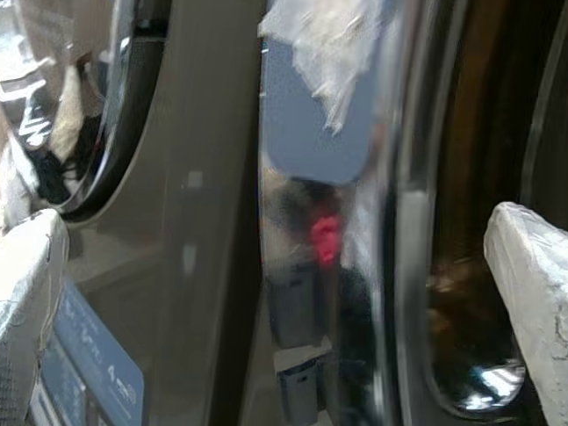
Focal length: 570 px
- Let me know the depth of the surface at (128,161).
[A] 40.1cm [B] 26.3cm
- [A]
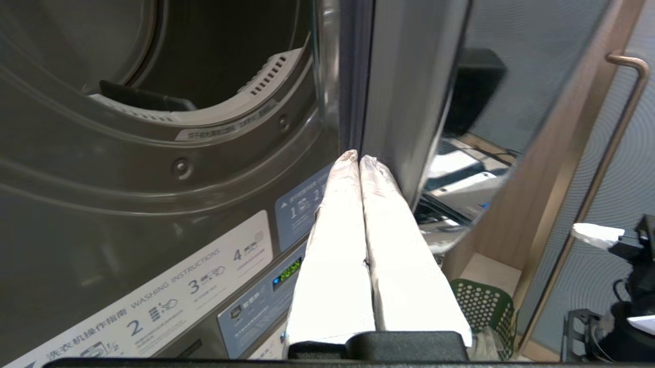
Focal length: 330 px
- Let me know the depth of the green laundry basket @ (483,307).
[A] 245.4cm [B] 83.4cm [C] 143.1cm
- [C]
